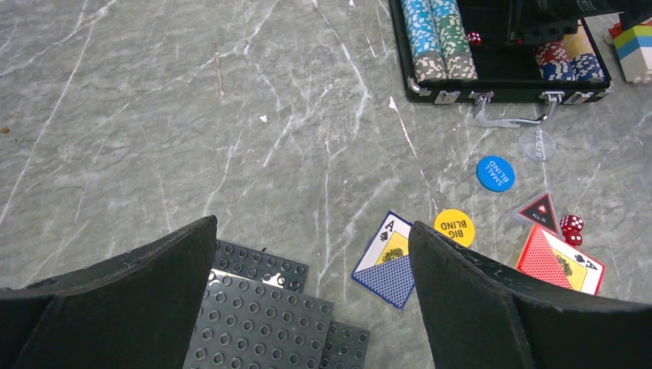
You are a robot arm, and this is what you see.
Is the blue button at (494, 173) small enough across to fit a 23 mm opening? Answer yes or no.
No.
Tell me the distance from the viewpoint to the yellow button at (454, 225). Answer in millimetres.
Approximately 400 mm.
How far does the red-backed deck at (560, 269) sit from the blue-backed card deck at (388, 261) (millimetres)?
Approximately 201 mm.
